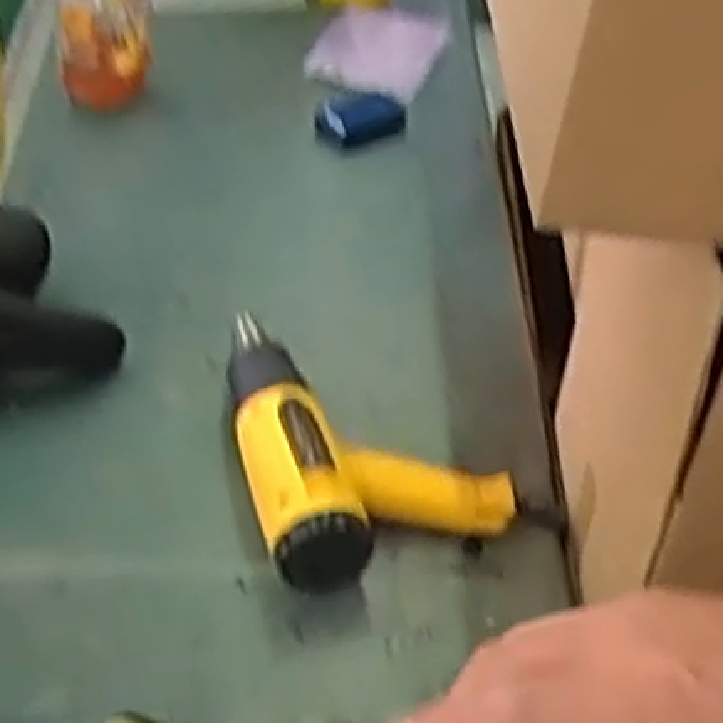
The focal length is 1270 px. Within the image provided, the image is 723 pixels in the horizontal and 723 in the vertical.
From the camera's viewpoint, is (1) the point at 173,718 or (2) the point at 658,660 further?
(1) the point at 173,718

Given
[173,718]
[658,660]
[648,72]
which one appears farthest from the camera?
[173,718]

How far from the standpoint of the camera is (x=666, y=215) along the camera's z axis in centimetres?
65.8

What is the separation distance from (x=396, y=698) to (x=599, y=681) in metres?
0.443

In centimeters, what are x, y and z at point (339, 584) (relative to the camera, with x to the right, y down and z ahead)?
(-1.5, 16.2, 91.0)

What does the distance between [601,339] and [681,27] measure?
1.217 ft

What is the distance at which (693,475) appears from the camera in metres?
0.689

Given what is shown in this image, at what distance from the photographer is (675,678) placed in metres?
0.408

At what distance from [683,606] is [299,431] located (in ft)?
1.685

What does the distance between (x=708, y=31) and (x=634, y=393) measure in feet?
1.234

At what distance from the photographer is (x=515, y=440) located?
106.1 centimetres

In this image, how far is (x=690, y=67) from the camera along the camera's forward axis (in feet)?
1.964

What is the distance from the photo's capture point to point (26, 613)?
864mm

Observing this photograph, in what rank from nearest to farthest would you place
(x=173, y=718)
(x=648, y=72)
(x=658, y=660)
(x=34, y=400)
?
(x=658, y=660) < (x=648, y=72) < (x=173, y=718) < (x=34, y=400)

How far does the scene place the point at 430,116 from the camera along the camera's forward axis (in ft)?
4.734

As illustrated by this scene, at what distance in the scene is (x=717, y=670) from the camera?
16.07 inches

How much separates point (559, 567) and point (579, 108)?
423 millimetres

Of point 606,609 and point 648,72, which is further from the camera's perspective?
point 648,72

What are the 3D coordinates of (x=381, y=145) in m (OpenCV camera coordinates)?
(0.023, -0.234, 1.418)

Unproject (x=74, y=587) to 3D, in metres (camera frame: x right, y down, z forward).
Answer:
(-0.202, 0.160, 0.887)

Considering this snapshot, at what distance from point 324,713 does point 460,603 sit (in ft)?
0.439

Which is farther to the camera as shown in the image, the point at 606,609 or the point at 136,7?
the point at 136,7

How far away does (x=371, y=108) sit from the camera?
1.371 meters
